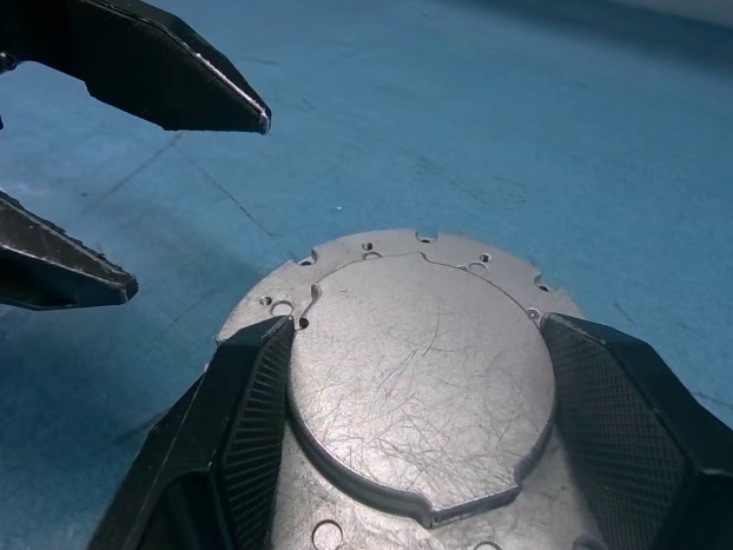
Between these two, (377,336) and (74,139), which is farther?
(74,139)

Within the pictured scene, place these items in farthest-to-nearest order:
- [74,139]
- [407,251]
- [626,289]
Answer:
[74,139] → [626,289] → [407,251]

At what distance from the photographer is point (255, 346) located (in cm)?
8.2

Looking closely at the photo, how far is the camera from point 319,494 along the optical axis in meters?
0.083

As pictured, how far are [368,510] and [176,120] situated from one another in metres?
0.100

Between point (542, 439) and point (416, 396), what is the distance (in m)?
0.025

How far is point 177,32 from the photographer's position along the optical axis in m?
0.100

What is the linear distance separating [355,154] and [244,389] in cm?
18.4

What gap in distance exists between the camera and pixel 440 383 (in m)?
0.093

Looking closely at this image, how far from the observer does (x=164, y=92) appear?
0.359 ft

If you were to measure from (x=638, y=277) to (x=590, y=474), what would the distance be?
117 millimetres

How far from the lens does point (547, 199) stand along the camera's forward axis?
8.42 inches

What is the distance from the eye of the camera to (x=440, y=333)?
10.2cm

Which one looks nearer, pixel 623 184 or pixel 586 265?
pixel 586 265

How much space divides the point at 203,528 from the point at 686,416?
0.223 feet

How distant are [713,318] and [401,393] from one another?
13.3 centimetres

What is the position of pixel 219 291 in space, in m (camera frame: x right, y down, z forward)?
(-0.053, 0.006, 0.167)

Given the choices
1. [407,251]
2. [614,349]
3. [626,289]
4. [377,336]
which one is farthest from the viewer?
[626,289]

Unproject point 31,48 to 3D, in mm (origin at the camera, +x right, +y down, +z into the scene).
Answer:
(-79, -53, 108)

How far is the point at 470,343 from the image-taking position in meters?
0.100

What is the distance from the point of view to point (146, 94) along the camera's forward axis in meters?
0.113

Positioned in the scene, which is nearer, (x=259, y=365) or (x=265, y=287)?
(x=259, y=365)

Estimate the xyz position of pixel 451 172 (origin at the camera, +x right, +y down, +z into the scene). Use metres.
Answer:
(0.042, -0.050, 0.228)
